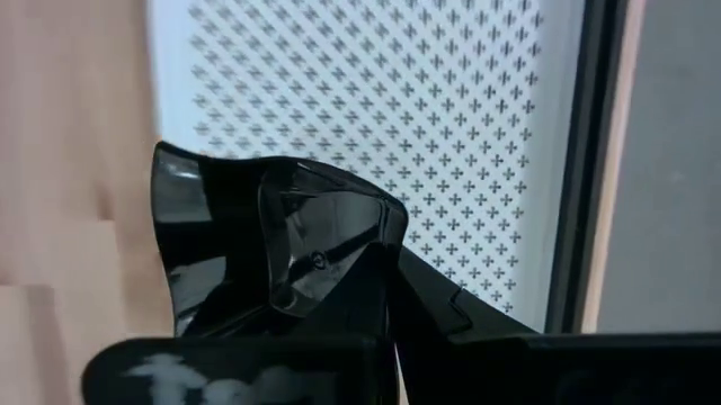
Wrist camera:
<question>how far apart the dotted tray floor at 452,134 and the held plate at 276,243
(in centimetres) Tell me briefly.</question>
<answer>It's about 13.7 centimetres.</answer>
<question>Estimate the distance from the camera to the held plate at 276,243. (in centimetres) Tell me briefly.</question>
<answer>The depth is 11.9 centimetres.</answer>
<question>distance camera the dotted tray floor at 452,134
(in centimetres) Tell me briefly.</question>
<answer>About 21.5 centimetres.</answer>
<question>Estimate how far the point at 403,55 lies from the point at 401,262 in the physical scene. (in centimetres) Tell me briefly.</question>
<answer>Looks like 15.2 centimetres.</answer>
<question>Quick one: depth of the point at 513,280? (in centimetres) Tell me briefly.</question>
<answer>It's roughly 23.2 centimetres from the lens.</answer>
<question>Which of these two is further from the camera: the point at 401,262, the point at 45,64? Tell me briefly.</question>
<answer>The point at 45,64 is further.</answer>
